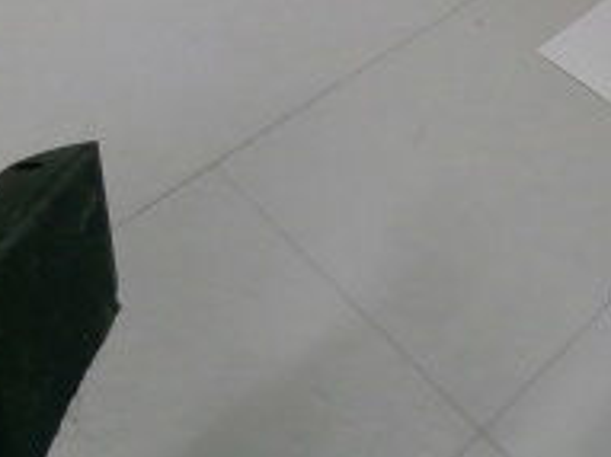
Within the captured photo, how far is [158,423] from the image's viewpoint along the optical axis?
14.3 centimetres

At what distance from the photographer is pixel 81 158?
98 millimetres

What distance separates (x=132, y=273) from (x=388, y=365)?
0.062 m

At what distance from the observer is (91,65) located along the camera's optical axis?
0.197 meters

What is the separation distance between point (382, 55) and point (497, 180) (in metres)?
0.052

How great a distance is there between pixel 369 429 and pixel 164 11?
13.7 centimetres

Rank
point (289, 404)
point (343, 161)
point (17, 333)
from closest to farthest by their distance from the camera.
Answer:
1. point (17, 333)
2. point (289, 404)
3. point (343, 161)

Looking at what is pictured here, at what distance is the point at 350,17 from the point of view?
21.1 cm

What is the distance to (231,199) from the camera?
174mm

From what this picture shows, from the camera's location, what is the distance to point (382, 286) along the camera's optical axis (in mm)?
162

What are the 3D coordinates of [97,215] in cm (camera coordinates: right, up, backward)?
(-3.0, 0.2, -10.1)

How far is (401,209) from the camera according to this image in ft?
0.569

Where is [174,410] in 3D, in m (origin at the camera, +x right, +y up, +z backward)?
(-0.027, -0.038, -0.145)

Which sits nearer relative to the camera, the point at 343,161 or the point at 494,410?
the point at 494,410

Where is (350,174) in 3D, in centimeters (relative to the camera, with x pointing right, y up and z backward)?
(1.2, 1.4, -17.9)

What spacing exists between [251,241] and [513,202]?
2.64 inches

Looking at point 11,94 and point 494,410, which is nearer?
point 494,410

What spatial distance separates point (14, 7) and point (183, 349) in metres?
0.123

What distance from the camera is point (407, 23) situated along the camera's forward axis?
21.0cm

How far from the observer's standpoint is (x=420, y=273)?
16.4 cm

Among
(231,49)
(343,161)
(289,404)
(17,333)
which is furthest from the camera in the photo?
(231,49)

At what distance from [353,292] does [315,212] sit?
24 mm

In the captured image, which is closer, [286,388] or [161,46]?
[286,388]
